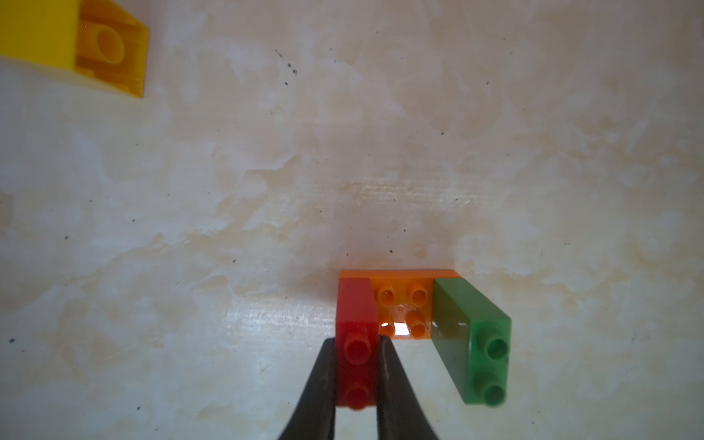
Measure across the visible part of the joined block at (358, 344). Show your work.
True span: about 1.4 cm
Endpoints: (335, 344), (378, 344)
Apparent span = 378 - 335 = 43 px
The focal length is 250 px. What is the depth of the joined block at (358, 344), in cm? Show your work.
Depth = focal length * true span / apparent span = 250 * 1.4 / 43 = 8.1 cm
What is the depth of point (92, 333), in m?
0.13
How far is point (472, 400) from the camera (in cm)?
9.2
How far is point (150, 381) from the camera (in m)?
0.14
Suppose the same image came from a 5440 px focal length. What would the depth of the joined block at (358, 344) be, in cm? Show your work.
Depth = focal length * true span / apparent span = 5440 * 1.4 / 43 = 177.1 cm
